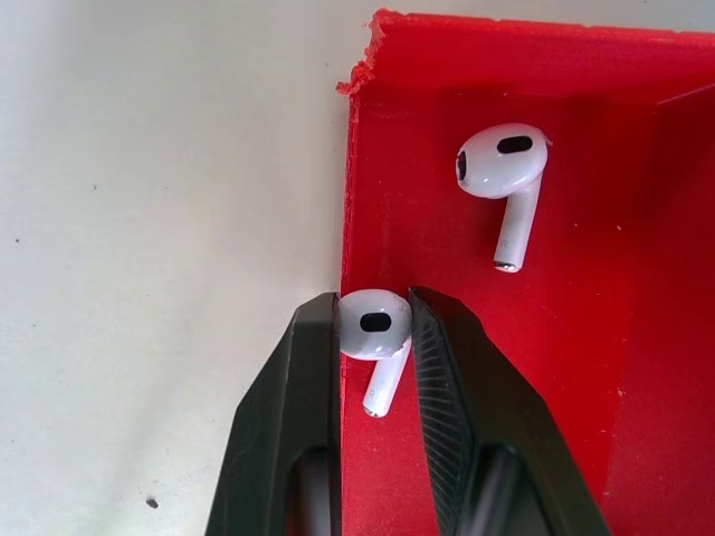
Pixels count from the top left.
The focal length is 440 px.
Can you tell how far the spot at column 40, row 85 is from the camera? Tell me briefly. The depth is 4.2 inches.
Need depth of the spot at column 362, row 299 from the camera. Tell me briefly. It's roughly 3.8 inches from the lens.
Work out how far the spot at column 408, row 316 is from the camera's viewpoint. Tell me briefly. It's about 3.8 inches away.
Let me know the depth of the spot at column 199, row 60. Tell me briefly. 4.2 inches from the camera.
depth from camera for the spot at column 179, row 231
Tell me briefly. Looks like 4.5 inches.
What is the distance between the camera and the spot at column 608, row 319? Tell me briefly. Roughly 4.6 inches from the viewpoint.
